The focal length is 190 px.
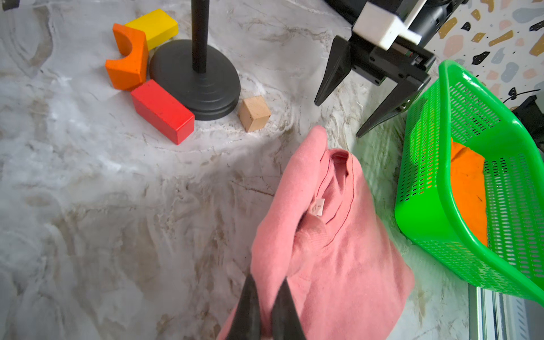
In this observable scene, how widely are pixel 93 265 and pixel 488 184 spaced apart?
0.647m

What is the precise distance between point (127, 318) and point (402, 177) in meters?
0.391

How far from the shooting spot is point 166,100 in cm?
19.7

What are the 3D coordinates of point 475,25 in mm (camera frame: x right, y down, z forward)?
(642, -437, 592)

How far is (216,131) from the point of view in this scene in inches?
9.43

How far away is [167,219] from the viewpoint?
0.189m

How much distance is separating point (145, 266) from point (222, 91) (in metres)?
0.196

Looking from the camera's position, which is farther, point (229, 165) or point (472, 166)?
point (472, 166)

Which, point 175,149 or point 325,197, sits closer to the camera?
point 175,149

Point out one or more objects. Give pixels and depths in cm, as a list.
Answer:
- red block [162, 110]: 19.2 cm

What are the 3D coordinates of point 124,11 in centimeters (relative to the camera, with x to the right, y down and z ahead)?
(-19.0, -20.1, 25.0)

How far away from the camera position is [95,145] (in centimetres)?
18.7

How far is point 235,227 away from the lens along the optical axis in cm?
21.0

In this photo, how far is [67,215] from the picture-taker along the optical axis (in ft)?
0.534

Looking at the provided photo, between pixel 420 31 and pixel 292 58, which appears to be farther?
pixel 292 58

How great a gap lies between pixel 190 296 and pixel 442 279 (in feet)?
1.212

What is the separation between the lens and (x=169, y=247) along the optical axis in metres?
0.182

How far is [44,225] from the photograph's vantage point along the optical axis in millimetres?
155
